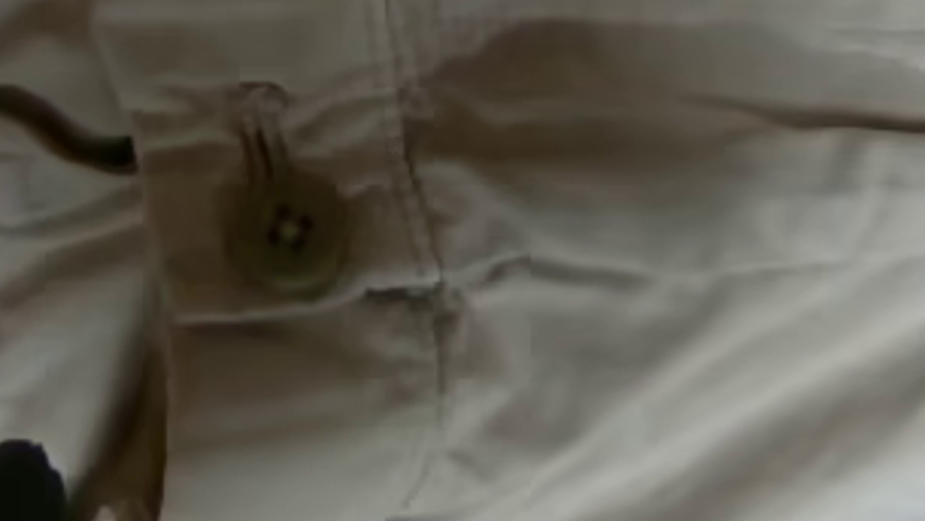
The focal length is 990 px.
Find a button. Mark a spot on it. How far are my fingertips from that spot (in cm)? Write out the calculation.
Where the fingertips would meet: at (524, 499), depth ≈ 9.5 cm
Button: at (292, 210), depth ≈ 16.7 cm
Ahead = object depth − fingertip depth = 16.7 − 9.5 = 7.2 cm
Right of the fingertips ≈ -4.0 cm
Down from the fingertips ≈ -2.4 cm
Total distance = √(ahead² + right² + down²) = √(7.2² + (-4.0)² + (-2.4)²) = 8.6 cm
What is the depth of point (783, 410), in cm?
20.5
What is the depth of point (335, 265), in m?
0.172
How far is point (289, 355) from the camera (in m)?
0.179
